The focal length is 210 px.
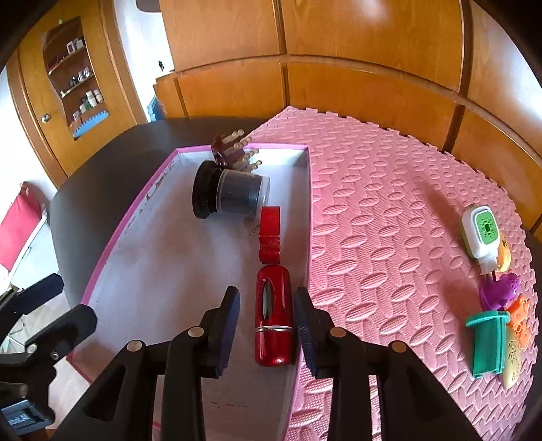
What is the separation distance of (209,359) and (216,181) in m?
0.148

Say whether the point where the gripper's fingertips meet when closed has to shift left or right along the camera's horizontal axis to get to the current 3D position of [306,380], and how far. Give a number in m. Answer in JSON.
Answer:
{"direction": "right", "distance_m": 0.027}

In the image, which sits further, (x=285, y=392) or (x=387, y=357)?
(x=285, y=392)

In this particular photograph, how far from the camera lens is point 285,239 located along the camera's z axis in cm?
19.0

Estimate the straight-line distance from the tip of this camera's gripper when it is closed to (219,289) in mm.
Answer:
54

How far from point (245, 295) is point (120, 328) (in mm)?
125

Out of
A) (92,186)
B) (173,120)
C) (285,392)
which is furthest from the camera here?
(173,120)

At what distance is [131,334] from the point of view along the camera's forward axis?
0.462 feet

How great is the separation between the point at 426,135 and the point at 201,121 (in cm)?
58.0

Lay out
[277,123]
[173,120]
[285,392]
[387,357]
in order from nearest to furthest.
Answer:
[387,357] < [285,392] < [277,123] < [173,120]

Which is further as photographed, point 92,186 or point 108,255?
point 92,186

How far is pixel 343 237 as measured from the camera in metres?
0.192

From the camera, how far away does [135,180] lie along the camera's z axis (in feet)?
1.178

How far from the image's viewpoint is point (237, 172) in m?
0.182

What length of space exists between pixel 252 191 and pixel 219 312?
11.4 centimetres

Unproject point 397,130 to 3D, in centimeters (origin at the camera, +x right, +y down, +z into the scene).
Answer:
(27.4, -22.1, 33.2)

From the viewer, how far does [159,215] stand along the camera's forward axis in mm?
223

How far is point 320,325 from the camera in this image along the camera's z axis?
8.3cm

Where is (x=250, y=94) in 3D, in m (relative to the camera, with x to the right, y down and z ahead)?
(-0.041, -0.365, 0.445)

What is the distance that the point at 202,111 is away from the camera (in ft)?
1.820

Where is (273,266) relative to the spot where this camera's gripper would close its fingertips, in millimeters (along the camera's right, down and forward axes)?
(4, -15, 23)

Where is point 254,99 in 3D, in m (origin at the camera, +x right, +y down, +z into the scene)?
(-0.032, -0.351, 0.453)

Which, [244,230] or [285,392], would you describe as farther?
[244,230]

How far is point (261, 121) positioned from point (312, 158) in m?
0.256

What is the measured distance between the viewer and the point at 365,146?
11.46 inches

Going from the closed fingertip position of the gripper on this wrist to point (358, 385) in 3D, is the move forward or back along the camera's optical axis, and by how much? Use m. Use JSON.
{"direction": "back", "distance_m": 0.081}

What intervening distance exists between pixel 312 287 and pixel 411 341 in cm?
10.0
